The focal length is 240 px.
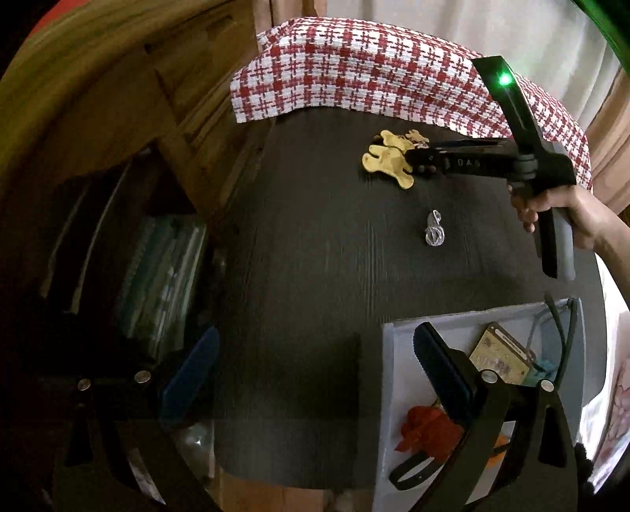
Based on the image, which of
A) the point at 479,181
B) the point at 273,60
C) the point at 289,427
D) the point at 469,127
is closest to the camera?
the point at 289,427

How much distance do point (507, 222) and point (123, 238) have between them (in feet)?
1.56

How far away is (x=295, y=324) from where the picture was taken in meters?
0.19

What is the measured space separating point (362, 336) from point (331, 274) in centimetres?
5.7

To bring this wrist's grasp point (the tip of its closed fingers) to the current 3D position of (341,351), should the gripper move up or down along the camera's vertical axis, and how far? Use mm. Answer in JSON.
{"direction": "down", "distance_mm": 37}

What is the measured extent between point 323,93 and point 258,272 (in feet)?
0.82

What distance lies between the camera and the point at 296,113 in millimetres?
288

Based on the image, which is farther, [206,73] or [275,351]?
[206,73]

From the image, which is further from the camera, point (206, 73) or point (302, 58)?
point (206, 73)

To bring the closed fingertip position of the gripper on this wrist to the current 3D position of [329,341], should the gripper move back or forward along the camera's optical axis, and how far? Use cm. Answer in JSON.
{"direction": "forward", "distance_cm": 5.2}

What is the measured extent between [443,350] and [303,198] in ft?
0.62

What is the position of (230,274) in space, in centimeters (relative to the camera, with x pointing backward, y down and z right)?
(-20.4, 1.3, -7.3)

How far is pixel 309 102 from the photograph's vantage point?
282mm

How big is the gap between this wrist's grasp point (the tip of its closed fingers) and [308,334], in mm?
59

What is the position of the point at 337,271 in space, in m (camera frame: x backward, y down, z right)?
(-0.204, 0.010, 0.020)

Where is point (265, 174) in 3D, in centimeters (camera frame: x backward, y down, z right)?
(-24.5, -9.1, -5.2)

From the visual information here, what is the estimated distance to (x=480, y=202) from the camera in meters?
0.23

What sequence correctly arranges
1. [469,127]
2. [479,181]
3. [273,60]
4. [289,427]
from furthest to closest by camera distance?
[469,127]
[479,181]
[273,60]
[289,427]

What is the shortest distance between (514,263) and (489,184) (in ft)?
0.36

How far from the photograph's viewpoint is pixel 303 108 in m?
0.29

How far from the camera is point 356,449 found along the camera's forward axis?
0.15 m

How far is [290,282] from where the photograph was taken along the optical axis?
20.1 cm

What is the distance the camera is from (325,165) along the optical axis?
249mm

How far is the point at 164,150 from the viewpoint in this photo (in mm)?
236

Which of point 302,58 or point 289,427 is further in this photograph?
point 302,58

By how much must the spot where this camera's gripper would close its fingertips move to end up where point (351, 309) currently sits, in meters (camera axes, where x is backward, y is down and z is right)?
(-0.061, 0.005, 0.031)

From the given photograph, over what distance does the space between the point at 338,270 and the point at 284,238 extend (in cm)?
5.6
